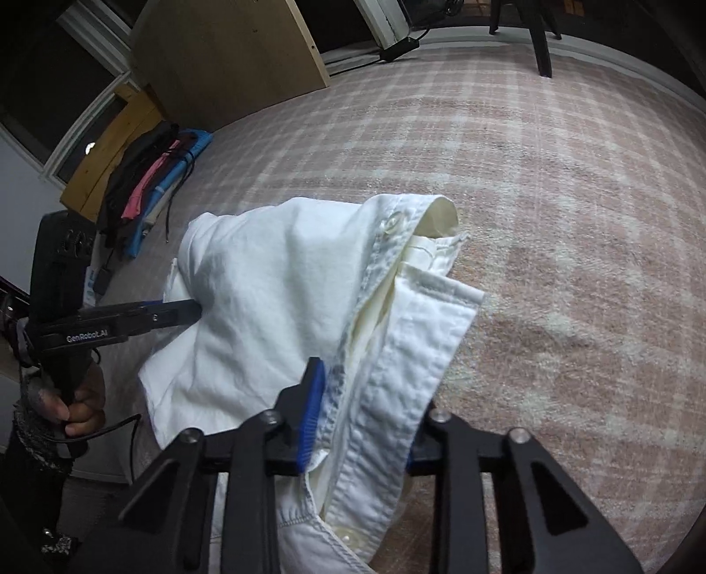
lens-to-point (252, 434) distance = 7 centimetres
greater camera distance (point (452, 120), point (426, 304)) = point (452, 120)
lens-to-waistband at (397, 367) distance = 10 centimetres
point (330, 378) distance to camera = 11 centimetres
